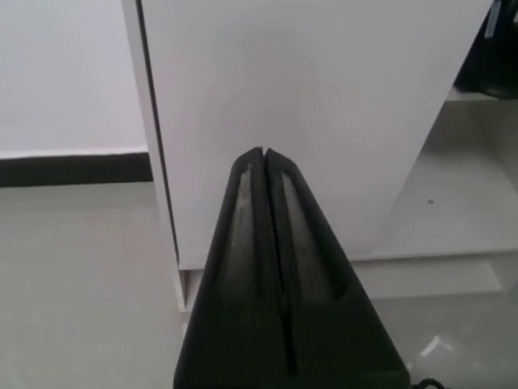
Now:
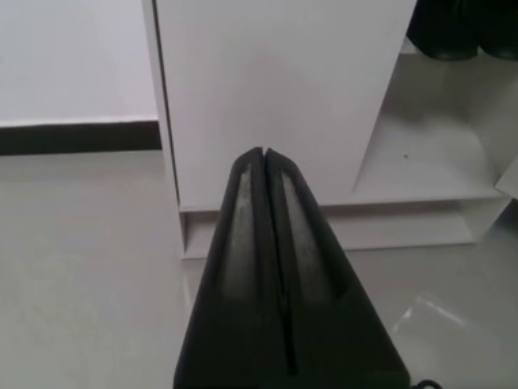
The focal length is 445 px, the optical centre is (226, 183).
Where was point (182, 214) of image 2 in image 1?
[182, 271]
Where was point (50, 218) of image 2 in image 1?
[36, 262]
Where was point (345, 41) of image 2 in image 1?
[373, 98]
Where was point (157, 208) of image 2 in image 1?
[154, 250]
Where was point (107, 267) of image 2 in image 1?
[98, 320]
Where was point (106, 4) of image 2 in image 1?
[95, 31]
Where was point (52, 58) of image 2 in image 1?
[36, 89]
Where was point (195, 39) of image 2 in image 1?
[193, 99]
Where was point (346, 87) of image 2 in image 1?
[372, 146]
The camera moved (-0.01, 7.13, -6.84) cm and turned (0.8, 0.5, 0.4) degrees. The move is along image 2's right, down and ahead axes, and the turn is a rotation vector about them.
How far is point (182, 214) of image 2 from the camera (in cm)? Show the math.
In image 1: (182, 271)
Lens distortion: small
Corrected for the turn = (182, 271) rotated by (-0.8, -0.5, -0.4) degrees = (179, 278)
Parallax in y = 278 - 214 = 64 px
Pixels from centre = 278 - 183 = 95 px
Depth = (focal length · move down - pixels from centre · move ahead) / parallax = (445 · 7.13 - 95 · (-6.84)) / 64 = (3172.85 - (-649.8)) / 64 = 3822.65 / 64 = 59.7 cm
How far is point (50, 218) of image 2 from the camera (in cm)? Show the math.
In image 1: (36, 262)
Lens distortion: small
Corrected for the turn = (36, 262) rotated by (-0.8, -0.5, -0.4) degrees = (31, 270)
Parallax in y = 270 - 218 = 52 px
Pixels from centre = 270 - 183 = 87 px
Depth = (focal length · move down - pixels from centre · move ahead) / parallax = (445 · 7.13 - 87 · (-6.84)) / 52 = (3172.85 - (-595.08)) / 52 = 3767.93 / 52 = 72.5 cm
